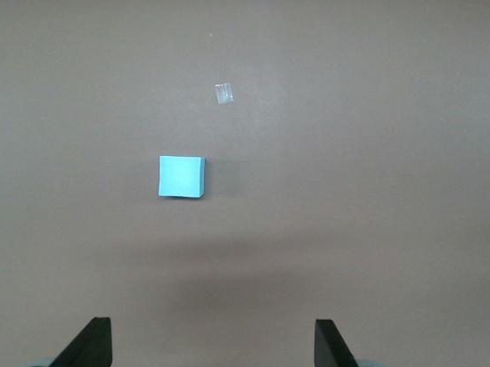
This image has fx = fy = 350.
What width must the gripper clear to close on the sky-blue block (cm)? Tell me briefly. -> I'd say 7 centimetres.
